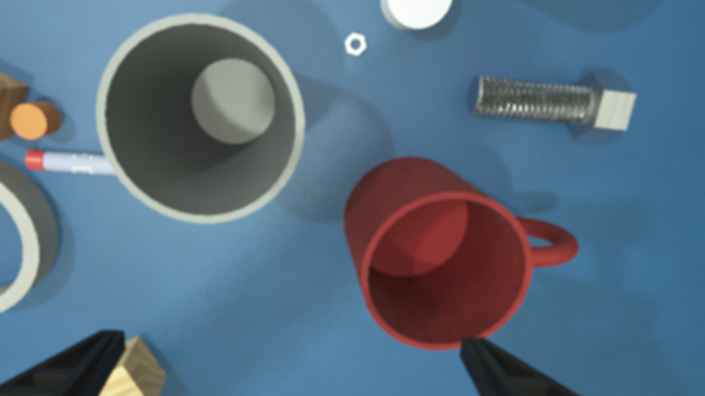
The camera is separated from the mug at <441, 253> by 31.0 cm.
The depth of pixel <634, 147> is 31.0 cm.
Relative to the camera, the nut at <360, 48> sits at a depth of 27.2 cm.
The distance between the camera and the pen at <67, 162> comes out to 26.3 cm.
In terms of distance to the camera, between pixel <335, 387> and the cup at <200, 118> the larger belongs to pixel <335, 387>.
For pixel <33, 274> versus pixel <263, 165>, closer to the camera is pixel <263, 165>.
